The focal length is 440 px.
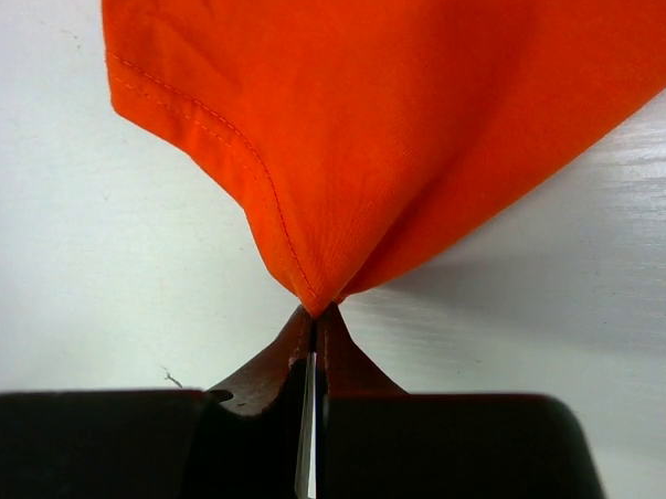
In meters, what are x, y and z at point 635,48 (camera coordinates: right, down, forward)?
(0.069, -0.046, 0.099)

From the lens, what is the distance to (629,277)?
0.12m

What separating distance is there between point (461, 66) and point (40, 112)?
191 millimetres

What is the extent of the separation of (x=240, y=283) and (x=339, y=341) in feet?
0.32

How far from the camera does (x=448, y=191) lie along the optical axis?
13.0 cm

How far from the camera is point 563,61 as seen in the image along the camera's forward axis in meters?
0.11

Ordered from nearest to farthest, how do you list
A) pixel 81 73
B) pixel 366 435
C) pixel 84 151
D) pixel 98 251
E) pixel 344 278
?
1. pixel 366 435
2. pixel 344 278
3. pixel 81 73
4. pixel 84 151
5. pixel 98 251

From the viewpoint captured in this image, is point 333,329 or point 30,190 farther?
point 30,190

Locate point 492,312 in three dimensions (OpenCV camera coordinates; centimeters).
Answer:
(5.3, 2.1, 14.6)

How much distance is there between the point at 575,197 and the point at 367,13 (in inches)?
2.99

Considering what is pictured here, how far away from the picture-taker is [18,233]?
26.1 centimetres

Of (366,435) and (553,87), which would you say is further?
(553,87)

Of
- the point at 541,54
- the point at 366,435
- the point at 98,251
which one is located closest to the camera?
the point at 366,435

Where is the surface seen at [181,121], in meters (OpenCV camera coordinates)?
(-0.054, -0.045, 0.155)

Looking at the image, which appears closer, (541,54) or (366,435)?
(366,435)

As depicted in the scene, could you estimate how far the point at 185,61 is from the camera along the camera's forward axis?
14.6 cm

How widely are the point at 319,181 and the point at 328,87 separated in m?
0.03

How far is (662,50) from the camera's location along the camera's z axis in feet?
0.32

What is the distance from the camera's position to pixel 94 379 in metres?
0.30

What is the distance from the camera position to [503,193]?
0.409 feet

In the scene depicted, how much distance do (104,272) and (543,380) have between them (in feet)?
0.72

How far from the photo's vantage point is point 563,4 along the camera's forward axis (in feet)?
0.33

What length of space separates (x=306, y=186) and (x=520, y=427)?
120mm
